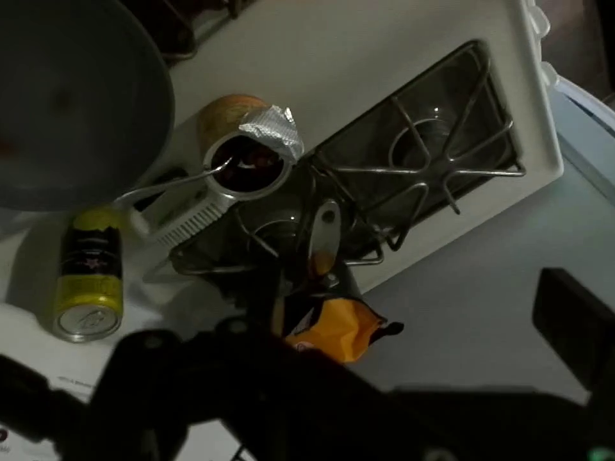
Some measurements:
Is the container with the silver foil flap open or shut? It is open.
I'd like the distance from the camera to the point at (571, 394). approximately 59.8 cm
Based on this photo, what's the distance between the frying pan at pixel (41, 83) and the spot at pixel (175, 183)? approximately 15.3 cm
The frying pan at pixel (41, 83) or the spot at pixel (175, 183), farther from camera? the spot at pixel (175, 183)
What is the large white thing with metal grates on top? It is a gas stove.
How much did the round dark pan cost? I can't tell from the photo.
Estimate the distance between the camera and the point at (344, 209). approximately 61.2 cm
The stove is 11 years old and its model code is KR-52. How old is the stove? 11 years old.
